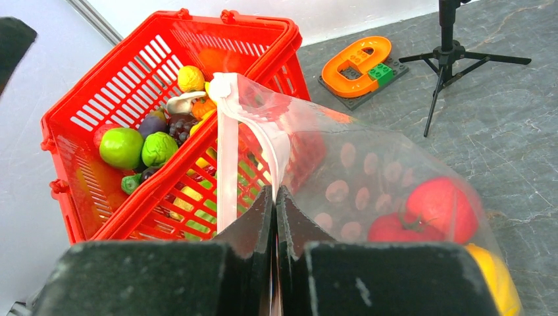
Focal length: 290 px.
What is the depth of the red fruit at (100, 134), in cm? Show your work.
True size ≈ 5.5 cm
Edge pixels: (93, 142), (113, 124)
Size in the image = sqrt((113 - 93)^2 + (142 - 124)^2) = 27 px
Distance = focal length * true size / size in the image = 290 * 5.5 / 27 = 59.1 cm
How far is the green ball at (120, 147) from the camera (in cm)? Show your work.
True size ≈ 7.4 cm
Edge pixels: (117, 168), (124, 128)
Size in the image = sqrt((124 - 117)^2 + (168 - 128)^2) = 41 px
Distance = focal length * true size / size in the image = 290 * 7.4 / 41 = 52.3 cm
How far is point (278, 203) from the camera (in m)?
0.116
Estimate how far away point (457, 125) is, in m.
0.415
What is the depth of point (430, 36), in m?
0.537
